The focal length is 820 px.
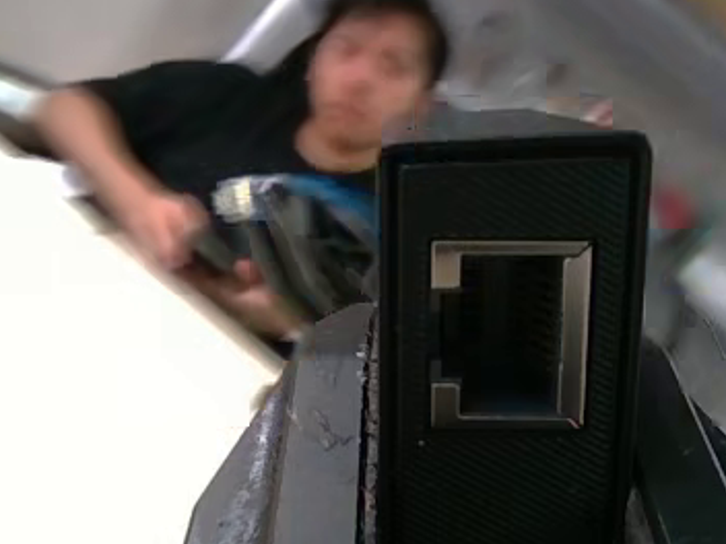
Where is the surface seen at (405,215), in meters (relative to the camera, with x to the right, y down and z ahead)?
(0.003, -0.004, 0.063)

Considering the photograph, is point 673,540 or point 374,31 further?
point 374,31

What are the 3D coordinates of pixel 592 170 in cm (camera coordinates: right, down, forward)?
(1.7, -0.8, 6.1)

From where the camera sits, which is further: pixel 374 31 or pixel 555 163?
pixel 374 31

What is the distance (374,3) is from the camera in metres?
0.993

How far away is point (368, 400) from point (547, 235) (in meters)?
0.024

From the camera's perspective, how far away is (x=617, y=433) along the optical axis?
0.208 feet

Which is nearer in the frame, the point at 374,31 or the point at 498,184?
the point at 498,184

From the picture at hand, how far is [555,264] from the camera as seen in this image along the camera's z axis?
6.4 cm

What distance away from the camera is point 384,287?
6.4cm

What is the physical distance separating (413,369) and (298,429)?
1.3cm

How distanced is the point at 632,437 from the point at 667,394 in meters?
0.016

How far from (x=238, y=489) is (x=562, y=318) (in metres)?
0.030

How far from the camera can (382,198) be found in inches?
2.51

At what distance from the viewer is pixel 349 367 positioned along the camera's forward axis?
78 mm

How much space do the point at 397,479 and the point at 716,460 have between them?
1.08 inches

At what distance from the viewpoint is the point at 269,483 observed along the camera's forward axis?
67 mm

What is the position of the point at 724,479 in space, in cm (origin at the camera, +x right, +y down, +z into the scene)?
(3.0, 1.7, 6.6)

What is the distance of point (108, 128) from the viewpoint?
0.901m

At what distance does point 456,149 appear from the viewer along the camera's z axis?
6.2cm
